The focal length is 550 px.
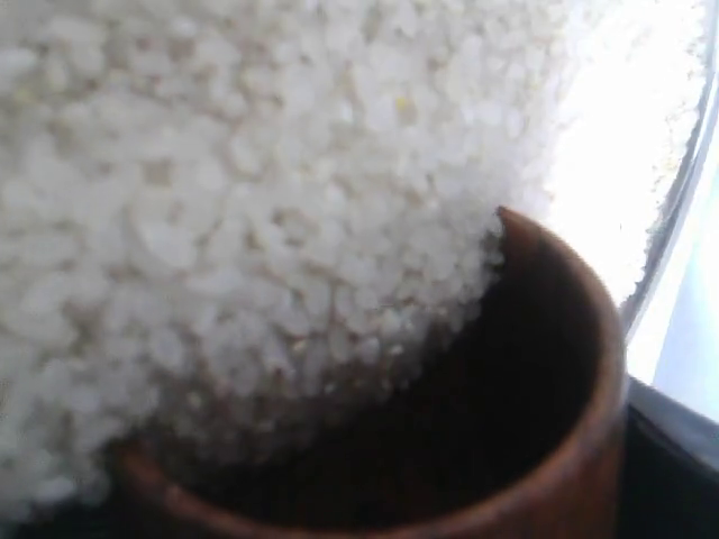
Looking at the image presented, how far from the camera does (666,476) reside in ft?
0.246

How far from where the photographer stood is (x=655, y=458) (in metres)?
0.076

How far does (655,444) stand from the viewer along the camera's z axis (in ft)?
0.248

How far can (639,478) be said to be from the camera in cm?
7.9
